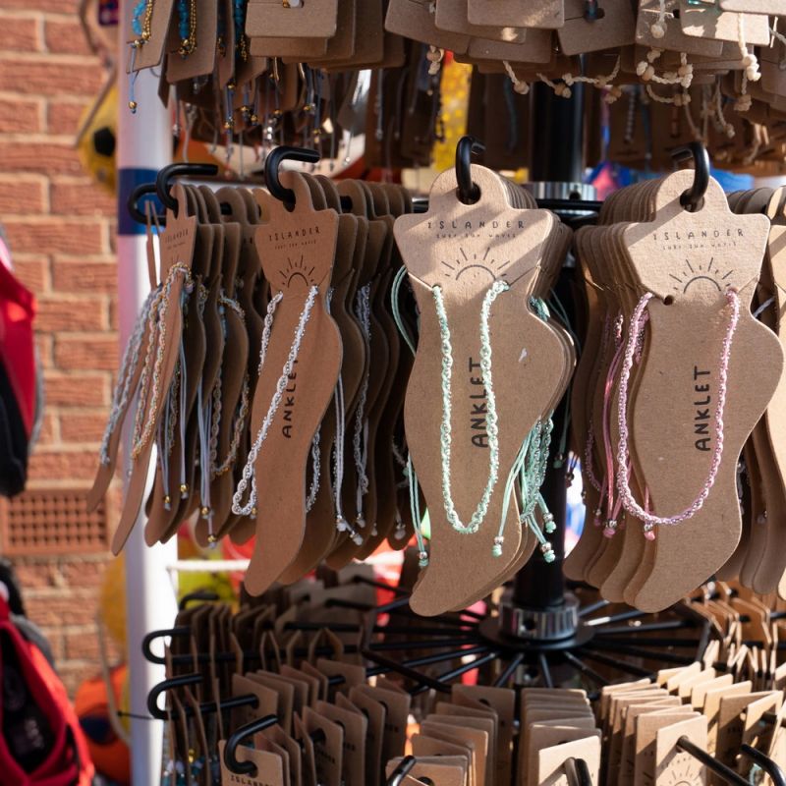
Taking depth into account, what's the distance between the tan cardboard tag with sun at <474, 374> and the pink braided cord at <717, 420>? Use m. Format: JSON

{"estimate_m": 0.091}

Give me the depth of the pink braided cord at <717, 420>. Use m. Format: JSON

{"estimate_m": 0.503}

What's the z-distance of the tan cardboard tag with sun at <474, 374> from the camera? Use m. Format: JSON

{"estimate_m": 0.513}

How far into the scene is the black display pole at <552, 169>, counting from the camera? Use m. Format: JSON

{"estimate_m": 0.693}

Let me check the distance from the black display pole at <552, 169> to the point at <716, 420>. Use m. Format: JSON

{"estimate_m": 0.229}

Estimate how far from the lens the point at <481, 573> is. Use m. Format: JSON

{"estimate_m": 0.505}

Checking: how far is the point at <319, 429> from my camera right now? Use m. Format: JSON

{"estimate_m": 0.560}

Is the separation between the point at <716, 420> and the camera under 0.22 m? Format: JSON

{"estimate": false}

